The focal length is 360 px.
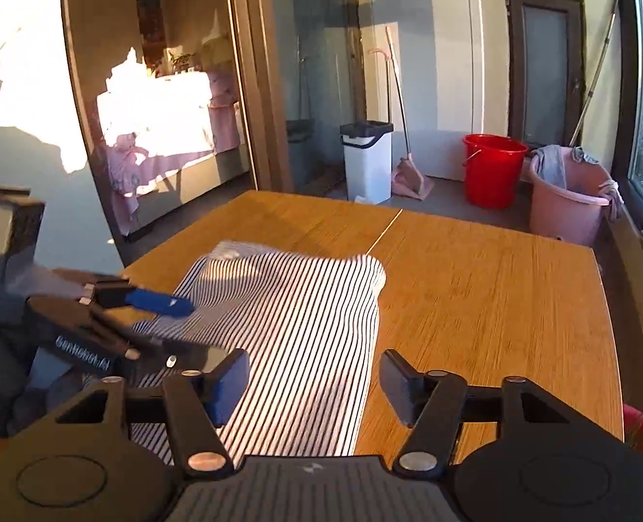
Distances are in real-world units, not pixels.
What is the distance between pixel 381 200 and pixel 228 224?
1.34 meters

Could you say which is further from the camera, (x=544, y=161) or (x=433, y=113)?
(x=433, y=113)

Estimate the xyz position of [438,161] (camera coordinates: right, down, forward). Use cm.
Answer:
(66.7, -56.9, 191.7)

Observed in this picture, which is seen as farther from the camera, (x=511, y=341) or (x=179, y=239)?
(x=179, y=239)

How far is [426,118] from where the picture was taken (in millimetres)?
1827

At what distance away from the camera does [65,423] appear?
0.05 m

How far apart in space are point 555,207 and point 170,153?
5.649 feet

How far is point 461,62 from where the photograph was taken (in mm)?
1567

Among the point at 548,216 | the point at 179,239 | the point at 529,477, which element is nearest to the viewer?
the point at 529,477

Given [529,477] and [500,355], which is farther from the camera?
[500,355]

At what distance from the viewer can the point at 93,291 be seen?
0.23 metres

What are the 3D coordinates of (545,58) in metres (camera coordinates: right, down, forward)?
(1.143, -1.042, 1.348)

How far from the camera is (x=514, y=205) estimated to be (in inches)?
63.41

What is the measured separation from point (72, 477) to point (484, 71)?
80.20 inches

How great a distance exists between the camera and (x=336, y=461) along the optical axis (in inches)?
2.18

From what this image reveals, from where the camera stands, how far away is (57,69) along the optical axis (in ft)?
1.76

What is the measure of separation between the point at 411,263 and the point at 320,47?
1840 millimetres

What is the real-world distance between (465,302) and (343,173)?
5.553ft

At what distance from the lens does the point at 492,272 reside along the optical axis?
343 millimetres

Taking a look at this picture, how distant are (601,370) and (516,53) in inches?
72.07

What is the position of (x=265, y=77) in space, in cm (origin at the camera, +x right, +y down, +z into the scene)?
(-20.9, -71.0, 124.1)

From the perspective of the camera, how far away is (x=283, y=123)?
4.570 feet

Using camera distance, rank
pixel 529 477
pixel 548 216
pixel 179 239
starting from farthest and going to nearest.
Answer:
1. pixel 548 216
2. pixel 179 239
3. pixel 529 477
